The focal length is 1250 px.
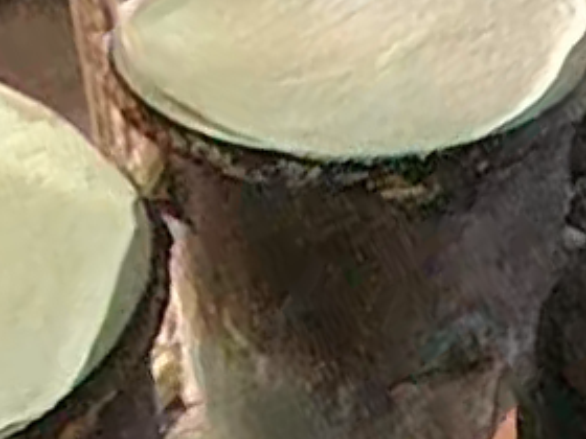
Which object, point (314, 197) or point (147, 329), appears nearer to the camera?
point (147, 329)

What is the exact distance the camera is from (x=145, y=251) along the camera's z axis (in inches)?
30.52

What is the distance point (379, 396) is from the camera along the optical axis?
1.042m

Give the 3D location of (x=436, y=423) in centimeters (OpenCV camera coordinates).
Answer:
(12.4, 17.6, 107.5)

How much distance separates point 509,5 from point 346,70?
16.5 centimetres

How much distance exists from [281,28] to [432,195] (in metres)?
0.202

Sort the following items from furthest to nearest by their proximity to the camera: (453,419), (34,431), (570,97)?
(453,419), (570,97), (34,431)

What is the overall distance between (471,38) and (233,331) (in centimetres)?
30.6

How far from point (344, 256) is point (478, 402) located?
25.6 cm

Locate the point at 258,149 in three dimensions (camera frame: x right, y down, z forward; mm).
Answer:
(-24, -50, 896)

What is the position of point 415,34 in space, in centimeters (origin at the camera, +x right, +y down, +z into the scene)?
(9.8, -14.9, 100.3)

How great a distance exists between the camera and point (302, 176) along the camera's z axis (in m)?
0.876

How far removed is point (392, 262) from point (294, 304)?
3.17 inches

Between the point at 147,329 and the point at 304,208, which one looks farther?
the point at 304,208

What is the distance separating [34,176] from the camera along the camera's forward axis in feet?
2.885

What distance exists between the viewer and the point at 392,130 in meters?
0.894

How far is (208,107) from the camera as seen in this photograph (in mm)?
926

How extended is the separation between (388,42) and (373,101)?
8.5 centimetres

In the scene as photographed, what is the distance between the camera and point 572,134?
3.238 feet

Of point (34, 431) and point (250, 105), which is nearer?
point (34, 431)

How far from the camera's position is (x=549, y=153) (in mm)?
975

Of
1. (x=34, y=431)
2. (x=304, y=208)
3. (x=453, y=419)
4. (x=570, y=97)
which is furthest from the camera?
(x=453, y=419)

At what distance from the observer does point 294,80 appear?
947mm
